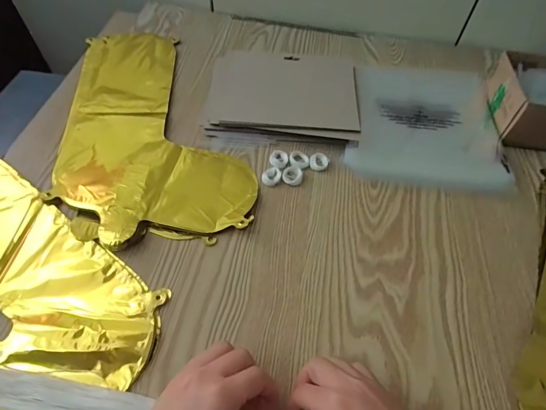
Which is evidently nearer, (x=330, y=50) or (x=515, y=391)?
(x=515, y=391)

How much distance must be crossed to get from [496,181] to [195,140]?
40.3 cm

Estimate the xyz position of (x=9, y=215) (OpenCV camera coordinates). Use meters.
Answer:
(-0.298, 0.012, 0.395)

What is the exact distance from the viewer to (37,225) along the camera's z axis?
1.283 feet

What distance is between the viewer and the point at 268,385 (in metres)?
0.27

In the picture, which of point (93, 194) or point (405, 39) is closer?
point (93, 194)

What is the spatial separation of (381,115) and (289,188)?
192 mm

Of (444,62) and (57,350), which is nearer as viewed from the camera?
(57,350)

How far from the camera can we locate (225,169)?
450 millimetres

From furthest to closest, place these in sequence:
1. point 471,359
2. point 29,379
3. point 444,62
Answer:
1. point 444,62
2. point 471,359
3. point 29,379

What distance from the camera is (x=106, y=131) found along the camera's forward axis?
46.7 cm

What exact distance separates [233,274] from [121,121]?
27.6 cm

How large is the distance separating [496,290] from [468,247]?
0.05 m

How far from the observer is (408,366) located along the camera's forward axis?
1.061 feet

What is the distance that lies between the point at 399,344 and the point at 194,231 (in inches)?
9.53

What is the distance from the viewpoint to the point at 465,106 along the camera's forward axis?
0.53 metres

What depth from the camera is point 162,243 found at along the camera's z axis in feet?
1.27

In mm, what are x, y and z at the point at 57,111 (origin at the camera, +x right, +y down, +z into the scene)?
(-319, -139, 517)

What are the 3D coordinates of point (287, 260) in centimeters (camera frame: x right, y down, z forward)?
(1.6, 6.1, 38.1)

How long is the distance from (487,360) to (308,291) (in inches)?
7.01

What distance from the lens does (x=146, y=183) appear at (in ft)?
1.38

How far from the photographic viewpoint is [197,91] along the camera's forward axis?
0.54m

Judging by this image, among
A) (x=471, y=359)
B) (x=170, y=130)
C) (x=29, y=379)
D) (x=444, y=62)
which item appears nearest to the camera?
(x=29, y=379)
